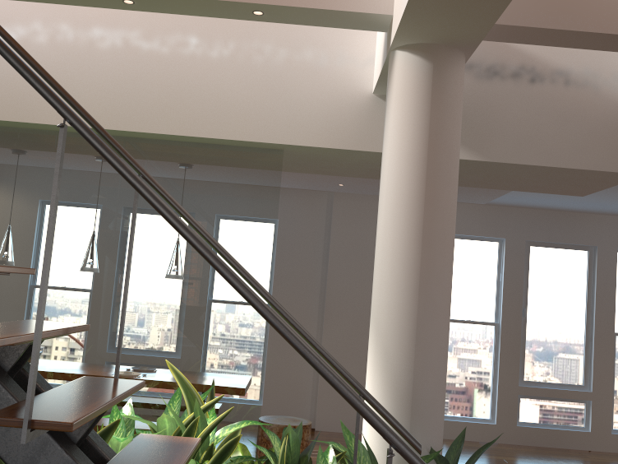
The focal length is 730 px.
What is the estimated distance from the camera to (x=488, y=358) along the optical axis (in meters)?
8.50

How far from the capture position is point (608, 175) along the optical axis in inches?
154

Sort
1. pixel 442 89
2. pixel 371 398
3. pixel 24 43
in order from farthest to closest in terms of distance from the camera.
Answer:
pixel 24 43
pixel 442 89
pixel 371 398

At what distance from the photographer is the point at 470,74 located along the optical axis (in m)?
3.83

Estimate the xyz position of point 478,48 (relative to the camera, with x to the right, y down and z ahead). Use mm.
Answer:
(901, -971, 3840)

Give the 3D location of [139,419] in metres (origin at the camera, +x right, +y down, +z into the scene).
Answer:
(-0.75, 0.83, 3.24)

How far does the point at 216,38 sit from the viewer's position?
12.5 feet

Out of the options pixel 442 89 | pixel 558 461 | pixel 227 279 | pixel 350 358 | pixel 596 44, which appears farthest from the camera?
pixel 350 358

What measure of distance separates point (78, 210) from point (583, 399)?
6.61 meters

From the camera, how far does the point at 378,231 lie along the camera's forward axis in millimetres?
3056

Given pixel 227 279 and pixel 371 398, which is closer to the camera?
pixel 227 279

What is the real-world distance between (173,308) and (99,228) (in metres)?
0.58

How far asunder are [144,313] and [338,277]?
466cm

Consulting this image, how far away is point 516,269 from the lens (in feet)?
27.9

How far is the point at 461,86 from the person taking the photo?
10.0 feet

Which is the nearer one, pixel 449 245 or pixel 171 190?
pixel 449 245

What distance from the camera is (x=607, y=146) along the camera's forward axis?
3.81 m

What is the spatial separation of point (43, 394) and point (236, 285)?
713 millimetres

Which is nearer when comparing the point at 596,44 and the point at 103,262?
the point at 596,44

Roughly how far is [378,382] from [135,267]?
1.57 m

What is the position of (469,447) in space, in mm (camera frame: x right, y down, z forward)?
(1743, 2330, 7986)

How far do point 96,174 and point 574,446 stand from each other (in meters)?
6.68

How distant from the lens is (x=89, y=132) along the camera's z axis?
165 centimetres
